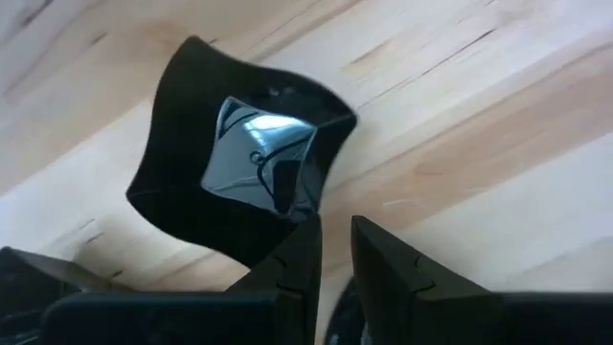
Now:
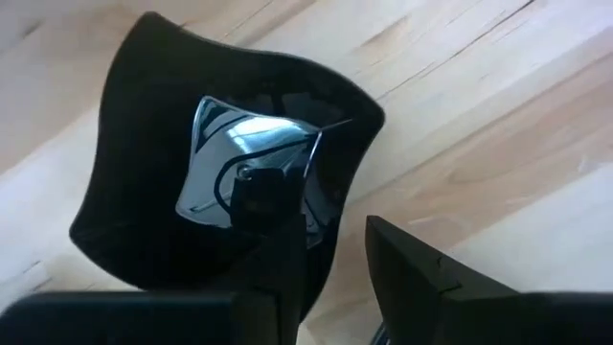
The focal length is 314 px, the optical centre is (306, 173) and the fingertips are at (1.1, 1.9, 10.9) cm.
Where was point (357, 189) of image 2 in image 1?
[341, 175]
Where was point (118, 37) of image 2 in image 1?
[166, 51]
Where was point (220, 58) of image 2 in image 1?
[240, 71]
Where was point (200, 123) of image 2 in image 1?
[223, 117]
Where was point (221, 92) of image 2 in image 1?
[240, 94]
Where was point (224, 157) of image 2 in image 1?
[241, 145]
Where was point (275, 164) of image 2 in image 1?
[282, 153]
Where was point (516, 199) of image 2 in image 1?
[467, 190]
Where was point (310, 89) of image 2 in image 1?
[305, 96]
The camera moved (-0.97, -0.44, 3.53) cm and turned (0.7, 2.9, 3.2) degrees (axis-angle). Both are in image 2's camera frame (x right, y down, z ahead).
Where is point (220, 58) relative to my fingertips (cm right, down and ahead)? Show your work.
In image 1: (240, 71)
Lens distortion: small
With the camera's turn undone = (240, 71) rotated by (-0.7, -2.9, -3.2) degrees = (218, 78)
Shift in y = 78 - 58 = 20 px
Pixels from centre = 78 - 173 = -95 px
Depth = (focal length · move down - pixels from centre · move ahead) / shift = (314 · (-0.44) - (-95) · 3.53) / 20 = (-138.16 - (-335.35)) / 20 = 197.19 / 20 = 9.9 cm
Right of the camera = (x - centre x) · depth / focal length = (220 - 306) · 9.9 / 314 = -2.7 cm
Down from the camera = (y - centre y) · depth / focal length = (58 - 173) · 9.9 / 314 = -3.6 cm
Offset = (right, down, depth) - fingertips = (-2.7, -3.6, 9.9) - (1.1, 1.9, 10.9) = (-3.8, -5.5, -1.0) cm
Between the fingers? no
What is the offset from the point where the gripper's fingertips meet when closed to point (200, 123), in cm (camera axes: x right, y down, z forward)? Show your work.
In image 1: (223, 117)
Lens distortion: small
With the camera's turn undone = (223, 117) rotated by (-0.7, -2.9, -3.2) degrees = (203, 125)
Shift in x = 203 - 200 = 3 px, too small to triangulate
Estimated depth ≈ 10.4 cm
Right of the camera = (x - centre x) · depth / focal length = (200 - 306) · 10.4 / 314 = -3.5 cm
Down from the camera = (y - centre y) · depth / focal length = (123 - 173) · 10.4 / 314 = -1.7 cm
Offset = (right, down, depth) - fingertips = (-3.5, -1.7, 10.4) - (1.1, 1.9, 10.9) = (-4.6, -3.6, -0.5) cm
Between the fingers? no
